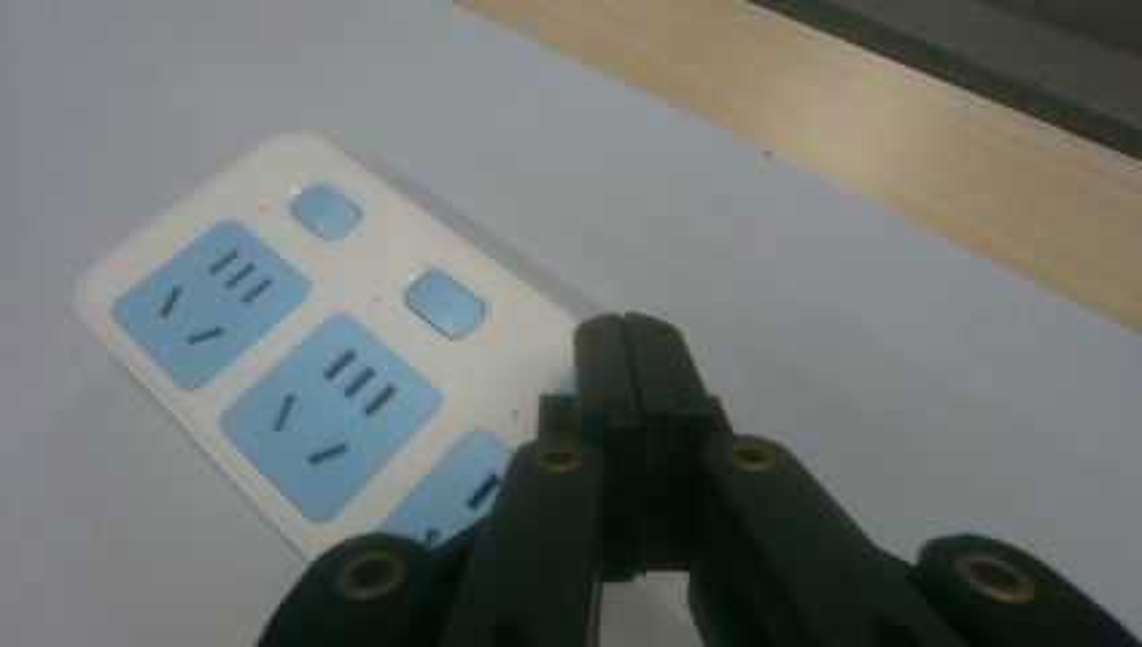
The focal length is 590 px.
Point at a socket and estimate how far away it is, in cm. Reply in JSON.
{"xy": [224, 289], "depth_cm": 13.5}
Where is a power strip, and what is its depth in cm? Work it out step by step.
Position in the image: (346, 351)
Edge pixels: (219, 459), (449, 229)
Apparent size = sqrt((449 - 219)^2 + (459 - 229)^2) = 325 px
Actual size ≈ 7.0 cm
Distance = focal length * actual size / apparent size = 590 * 7.0 / 325 = 12.7 cm
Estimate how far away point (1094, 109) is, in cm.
116.2
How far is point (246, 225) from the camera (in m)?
0.145
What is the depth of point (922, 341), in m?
0.161
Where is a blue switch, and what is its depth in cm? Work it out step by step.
Position in the image: (321, 208)
Edge pixels: (310, 225), (340, 195)
Apparent size = sqrt((340 - 310)^2 + (225 - 195)^2) = 42 px
Actual size ≈ 1.1 cm
Distance = focal length * actual size / apparent size = 590 * 1.1 / 42 = 15.5 cm
